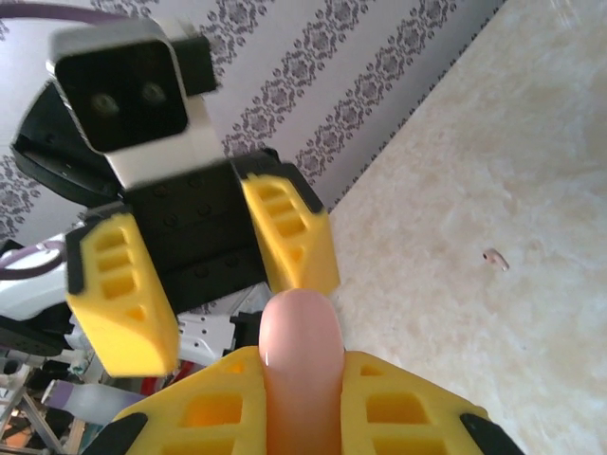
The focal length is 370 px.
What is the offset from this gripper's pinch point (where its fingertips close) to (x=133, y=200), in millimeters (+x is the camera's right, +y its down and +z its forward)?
(-76, -49, 72)

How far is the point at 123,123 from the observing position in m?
0.147

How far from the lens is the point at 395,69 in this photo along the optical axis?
28.18 inches

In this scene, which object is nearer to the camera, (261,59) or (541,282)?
(541,282)

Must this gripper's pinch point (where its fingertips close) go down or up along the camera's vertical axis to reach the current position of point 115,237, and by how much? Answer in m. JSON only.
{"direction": "up", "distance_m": 0.033}

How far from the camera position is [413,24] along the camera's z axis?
68.5cm

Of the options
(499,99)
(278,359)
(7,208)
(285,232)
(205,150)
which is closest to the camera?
(278,359)

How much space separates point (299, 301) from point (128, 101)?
11.3cm

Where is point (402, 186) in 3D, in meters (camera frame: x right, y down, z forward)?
(0.163, -0.075, 0.615)

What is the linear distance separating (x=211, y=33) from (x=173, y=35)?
514 mm

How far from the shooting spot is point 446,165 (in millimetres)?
561

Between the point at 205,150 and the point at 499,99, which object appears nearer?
the point at 205,150

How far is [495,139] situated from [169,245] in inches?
19.28

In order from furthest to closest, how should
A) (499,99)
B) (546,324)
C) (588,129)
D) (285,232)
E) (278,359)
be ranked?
(499,99) > (588,129) > (546,324) > (285,232) > (278,359)

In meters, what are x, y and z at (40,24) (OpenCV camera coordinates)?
(-0.382, -0.301, 0.535)

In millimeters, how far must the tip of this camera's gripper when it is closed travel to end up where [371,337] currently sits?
442

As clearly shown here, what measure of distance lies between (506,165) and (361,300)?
27.0cm

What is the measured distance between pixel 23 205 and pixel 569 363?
0.803 m

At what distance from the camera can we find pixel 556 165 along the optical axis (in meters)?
0.425

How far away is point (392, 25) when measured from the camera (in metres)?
0.675

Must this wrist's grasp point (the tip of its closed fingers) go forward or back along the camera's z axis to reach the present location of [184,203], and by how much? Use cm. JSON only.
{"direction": "forward", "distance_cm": 7.9}

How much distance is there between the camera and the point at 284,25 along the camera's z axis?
0.626m

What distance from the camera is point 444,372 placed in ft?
1.339

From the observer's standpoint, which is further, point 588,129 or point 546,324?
point 588,129

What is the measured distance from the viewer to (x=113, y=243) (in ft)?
0.461

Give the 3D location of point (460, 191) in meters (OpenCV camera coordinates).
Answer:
(0.218, -0.056, 0.517)

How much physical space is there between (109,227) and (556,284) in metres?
0.397
